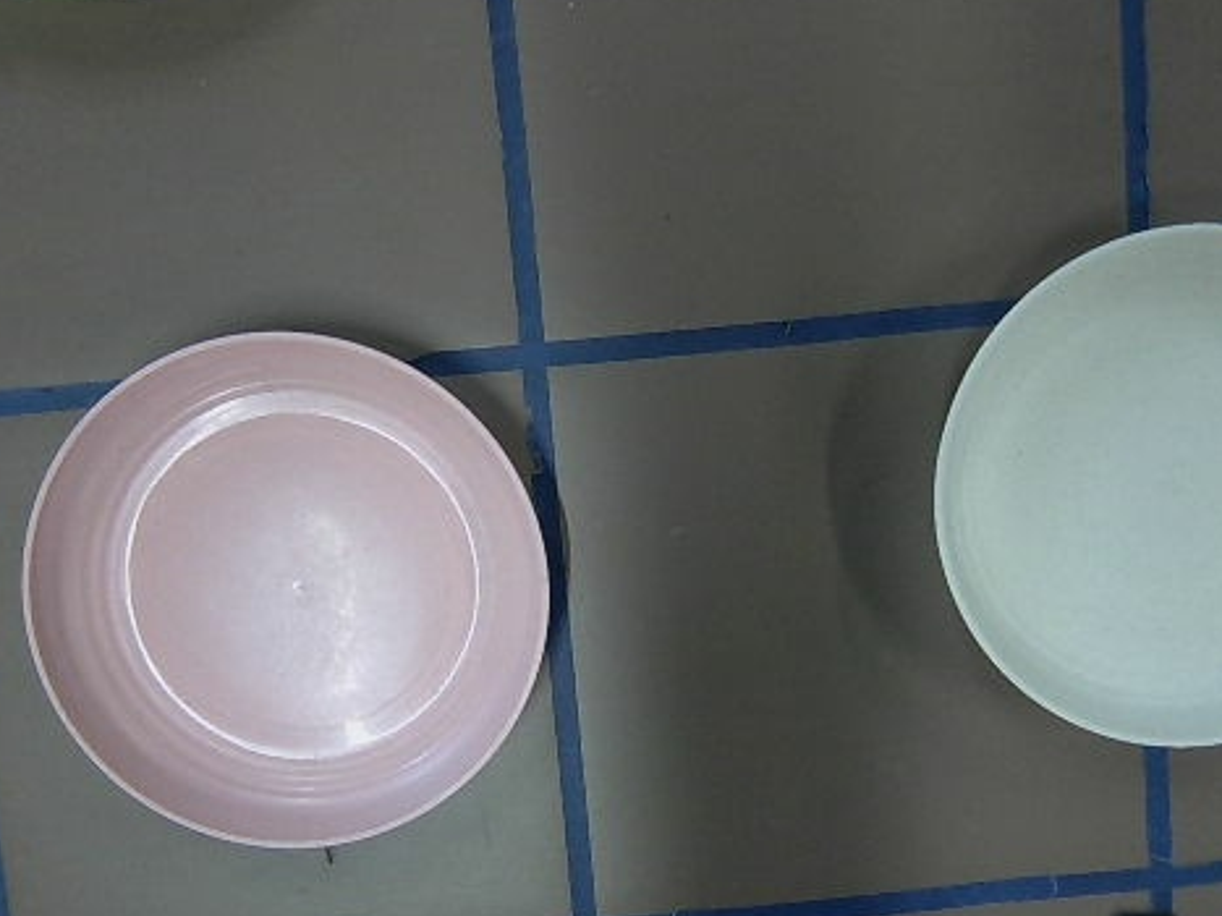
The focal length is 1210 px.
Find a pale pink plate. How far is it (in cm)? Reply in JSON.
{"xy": [286, 587], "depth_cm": 49.0}
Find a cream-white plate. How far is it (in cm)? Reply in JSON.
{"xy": [1191, 480], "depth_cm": 48.5}
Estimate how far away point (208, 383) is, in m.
0.470
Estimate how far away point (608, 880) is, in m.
0.508
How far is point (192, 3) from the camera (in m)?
0.464
